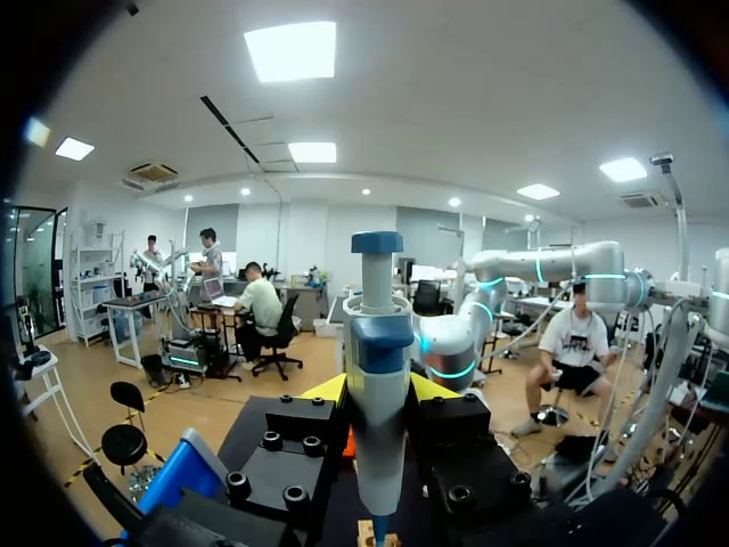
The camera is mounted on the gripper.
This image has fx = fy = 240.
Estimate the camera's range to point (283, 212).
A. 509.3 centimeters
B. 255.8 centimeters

A. 509.3 centimeters

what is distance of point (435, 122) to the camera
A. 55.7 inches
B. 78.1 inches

B. 78.1 inches

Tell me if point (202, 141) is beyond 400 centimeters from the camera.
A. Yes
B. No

B. No

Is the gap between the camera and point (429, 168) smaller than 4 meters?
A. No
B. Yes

B. Yes

